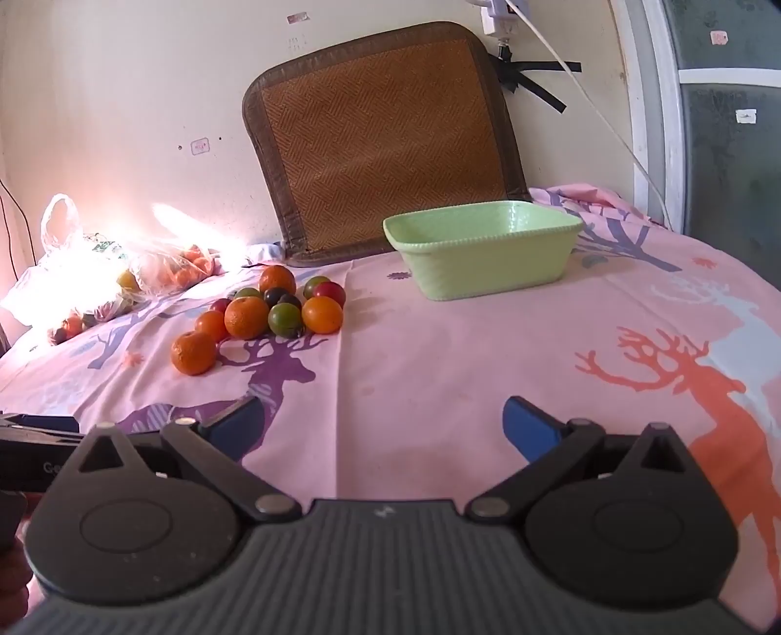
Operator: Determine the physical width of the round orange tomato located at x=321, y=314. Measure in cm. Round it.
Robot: About 3 centimetres, judging by the image.
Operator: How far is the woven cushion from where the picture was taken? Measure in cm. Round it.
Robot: 50 centimetres, roughly.
